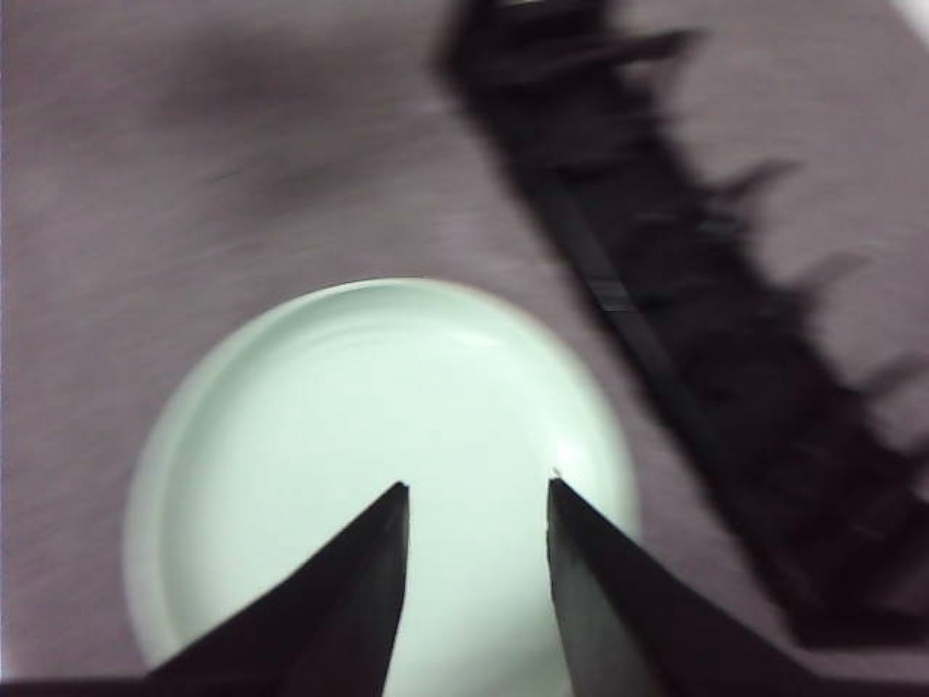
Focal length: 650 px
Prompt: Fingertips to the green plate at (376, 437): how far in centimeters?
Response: ~19.5 centimeters

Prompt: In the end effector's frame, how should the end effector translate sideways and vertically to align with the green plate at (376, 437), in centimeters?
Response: left by 4.8 centimeters, then down by 8.1 centimeters

